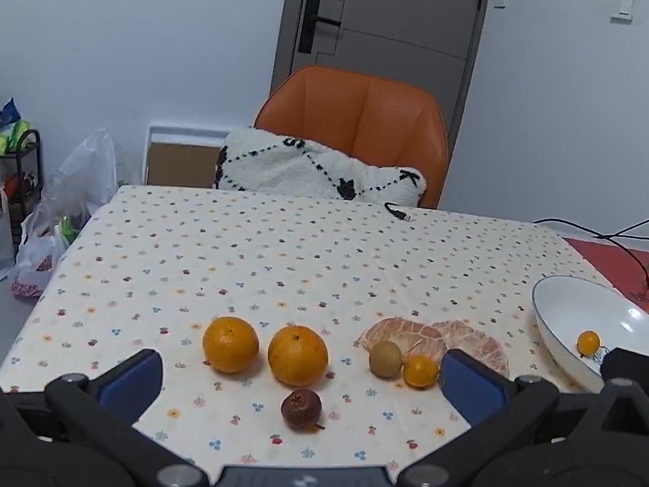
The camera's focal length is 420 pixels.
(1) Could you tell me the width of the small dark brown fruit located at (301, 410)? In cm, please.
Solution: Around 2.5 cm
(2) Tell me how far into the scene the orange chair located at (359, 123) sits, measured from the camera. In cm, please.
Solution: Around 101.6 cm
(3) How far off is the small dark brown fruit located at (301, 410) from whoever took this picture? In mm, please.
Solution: Around 240 mm
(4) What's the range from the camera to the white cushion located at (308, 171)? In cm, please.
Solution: Around 90.9 cm
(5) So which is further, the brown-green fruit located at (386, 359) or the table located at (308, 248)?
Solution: The table
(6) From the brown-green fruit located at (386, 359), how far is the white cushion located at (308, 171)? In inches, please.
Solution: Around 26.3 in
